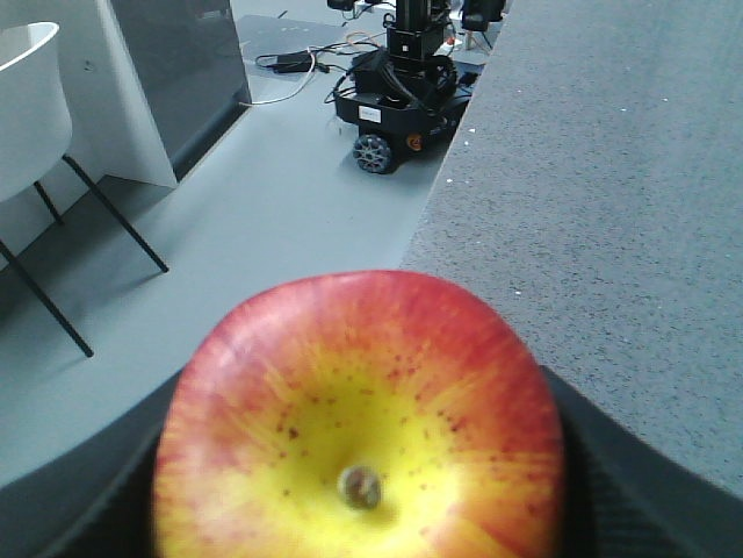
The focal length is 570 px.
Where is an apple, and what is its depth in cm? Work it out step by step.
Pixel: (362, 413)
Endpoints: (168, 414), (557, 414)
Span in the image = 557 - 168 = 389 px
Physical span ≈ 5.9 cm
Depth = focal length * physical span / span in the image = 570 * 5.9 / 389 = 8.6 cm
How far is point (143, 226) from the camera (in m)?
2.038
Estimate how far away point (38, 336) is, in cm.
170.6
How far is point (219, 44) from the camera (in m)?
2.280
